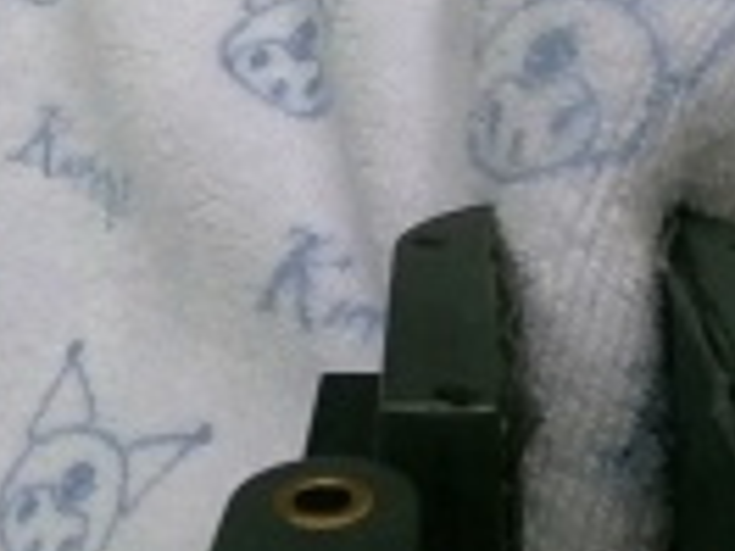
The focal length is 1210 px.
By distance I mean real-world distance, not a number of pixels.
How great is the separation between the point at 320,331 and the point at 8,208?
0.052 meters

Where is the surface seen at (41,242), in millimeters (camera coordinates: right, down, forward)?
(-38, -4, 146)

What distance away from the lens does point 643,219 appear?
93 mm

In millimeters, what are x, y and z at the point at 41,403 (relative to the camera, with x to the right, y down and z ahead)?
(-34, 13, 131)

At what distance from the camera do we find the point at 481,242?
0.095m

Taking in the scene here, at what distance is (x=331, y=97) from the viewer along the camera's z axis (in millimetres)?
132

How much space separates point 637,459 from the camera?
0.296 ft

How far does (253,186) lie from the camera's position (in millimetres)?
131

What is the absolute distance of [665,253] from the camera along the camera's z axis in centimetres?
9.5

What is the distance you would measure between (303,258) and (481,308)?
4.1cm

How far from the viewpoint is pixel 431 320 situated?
86 millimetres

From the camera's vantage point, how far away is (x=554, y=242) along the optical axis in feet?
0.307

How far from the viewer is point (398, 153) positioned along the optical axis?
117 millimetres

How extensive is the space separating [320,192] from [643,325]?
4.6 centimetres

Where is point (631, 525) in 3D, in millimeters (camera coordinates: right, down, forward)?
(20, 19, 89)
